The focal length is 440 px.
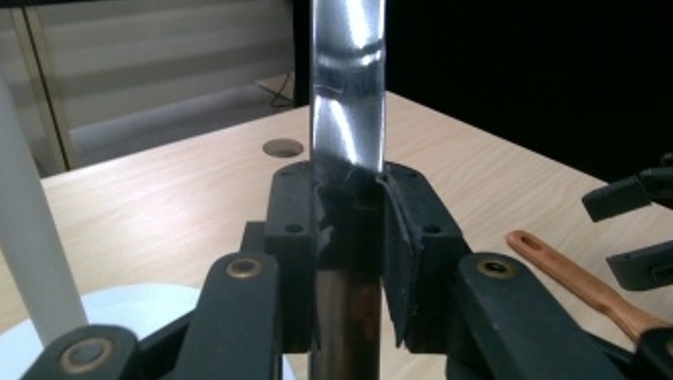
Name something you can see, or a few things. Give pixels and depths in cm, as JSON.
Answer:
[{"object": "steel-handled black ladle", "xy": [344, 122], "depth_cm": 10.0}]

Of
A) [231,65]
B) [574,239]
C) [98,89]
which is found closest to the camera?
[574,239]

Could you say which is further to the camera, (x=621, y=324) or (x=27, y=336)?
(x=621, y=324)

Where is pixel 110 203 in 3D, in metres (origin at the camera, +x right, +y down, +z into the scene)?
(-0.212, 0.012, 0.395)

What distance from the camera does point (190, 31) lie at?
1.47 meters

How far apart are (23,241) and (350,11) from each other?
0.13 metres

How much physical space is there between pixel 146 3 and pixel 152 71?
22.4 cm

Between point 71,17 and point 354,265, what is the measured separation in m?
1.43

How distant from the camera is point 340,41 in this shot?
9.7 cm

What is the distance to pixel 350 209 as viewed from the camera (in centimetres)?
10.1

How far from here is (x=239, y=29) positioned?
159.6 cm

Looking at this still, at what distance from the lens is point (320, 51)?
98 mm

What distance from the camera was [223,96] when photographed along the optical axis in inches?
80.49

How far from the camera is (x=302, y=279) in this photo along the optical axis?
8.0 cm

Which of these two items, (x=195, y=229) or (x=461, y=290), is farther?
(x=195, y=229)

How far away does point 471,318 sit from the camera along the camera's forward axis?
0.07 m

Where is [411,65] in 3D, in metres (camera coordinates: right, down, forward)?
(0.245, -0.412, 1.452)

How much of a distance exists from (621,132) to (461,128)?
68.5 cm
